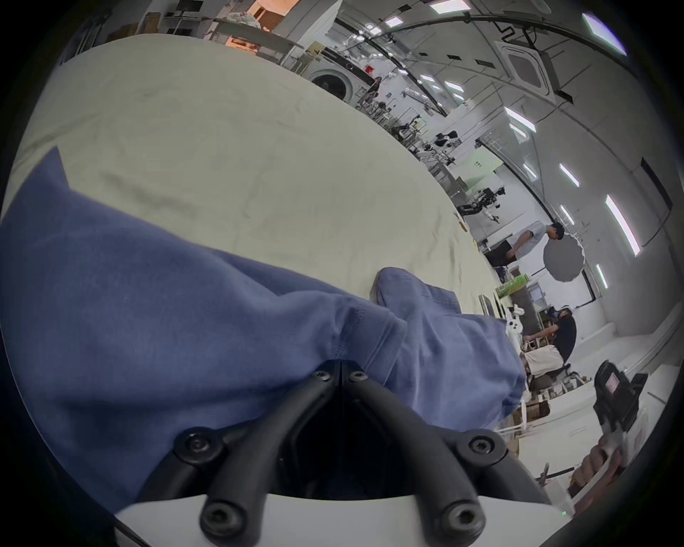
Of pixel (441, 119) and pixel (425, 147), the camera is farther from pixel (441, 119).
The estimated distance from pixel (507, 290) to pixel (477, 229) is 4.46m.
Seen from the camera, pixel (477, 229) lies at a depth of 4.11m.
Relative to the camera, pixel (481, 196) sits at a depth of 3.49m.
